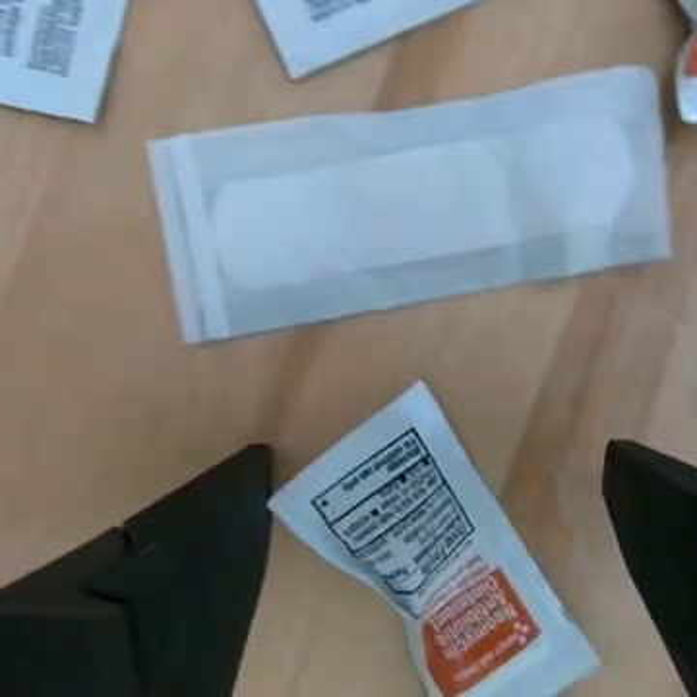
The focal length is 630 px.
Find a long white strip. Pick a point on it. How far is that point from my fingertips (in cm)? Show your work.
Where the fingertips would meet: pixel (435, 464), depth ~ 11.0 cm
Long white strip: pixel (411, 204), depth ~ 10.7 cm
Ahead = object depth - fingertip depth = 10.7 - 11.0 = -0.3 cm
Right of the fingertips ~ -0.4 cm
Down from the fingertips ~ -4.5 cm
Straight-line distance = sqrt(ahead**2 + right**2 + down**2) = sqrt((-0.3)**2 + (-0.4)**2 + (-4.5)**2) = 4.5 cm
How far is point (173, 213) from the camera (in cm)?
10.3
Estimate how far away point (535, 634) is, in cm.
11.5
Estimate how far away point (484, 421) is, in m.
0.113
